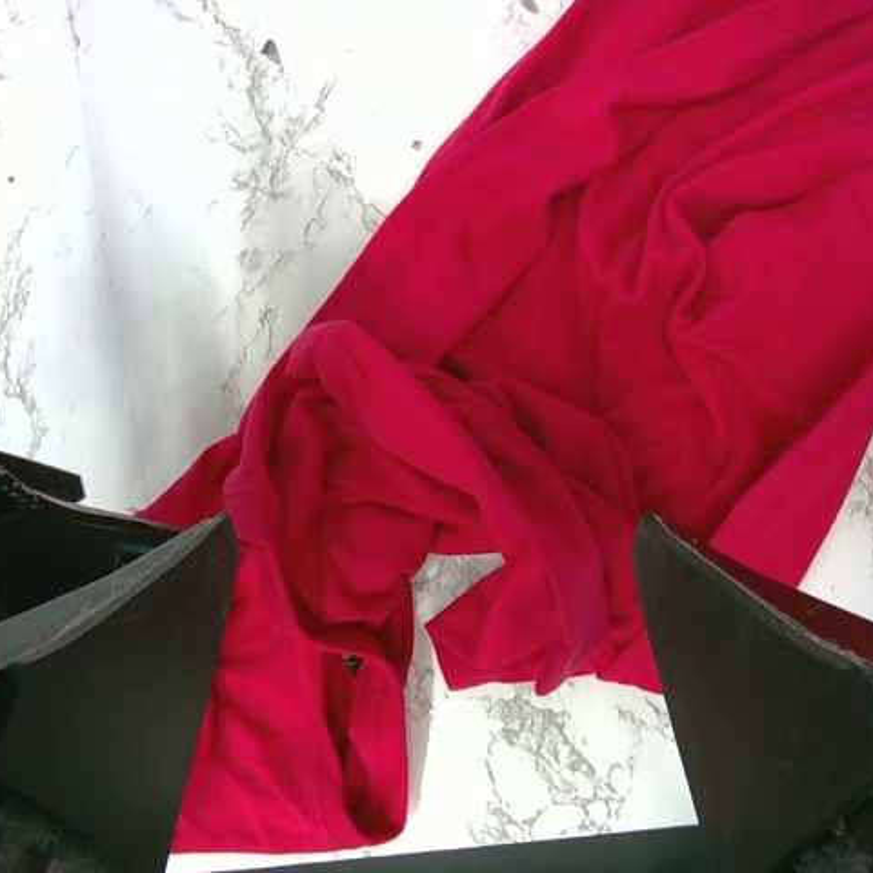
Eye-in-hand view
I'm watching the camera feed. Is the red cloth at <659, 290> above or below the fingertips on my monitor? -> above
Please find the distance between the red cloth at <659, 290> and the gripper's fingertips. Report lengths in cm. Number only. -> 16.9
